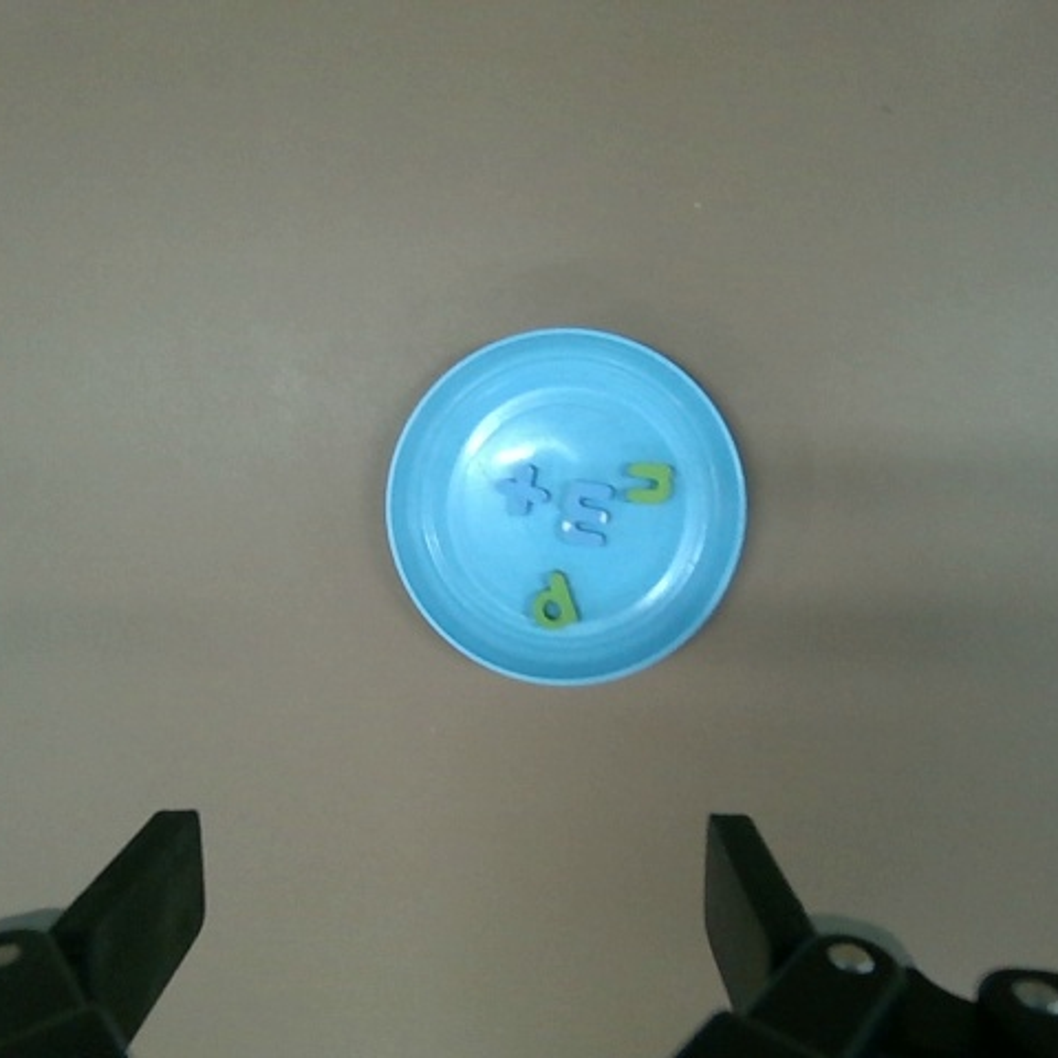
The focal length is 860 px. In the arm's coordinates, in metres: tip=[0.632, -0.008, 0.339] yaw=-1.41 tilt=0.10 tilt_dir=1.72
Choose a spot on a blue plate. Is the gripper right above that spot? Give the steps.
Blue plate: at (567, 483)
Where the gripper would land: (551, 594)
Offset right in the picture ~ 0.010 m
Offset up in the picture ~ 0.064 m
Picture right, in the arm's axes = (cos(yaw), sin(yaw)) = (cos(-1.41), sin(-1.41)) = (0.160, -0.987)
Picture up, in the arm's axes = (-sin(yaw), cos(yaw)) = (0.987, 0.160)
Move = offset right * picture right + offset up * picture up = 0.010 * (0.160, -0.987) + 0.064 * (0.987, 0.160) = (0.065, 0.000) m
Target = tip + move = (0.632, -0.008) + (0.065, 0.000) = (0.697, -0.008) m
Distance to move = sqrt(0.065**2 + 0.000**2) = 0.065 m
Lined up (within 0.02 m)? 0.065 >= 0.02, so no
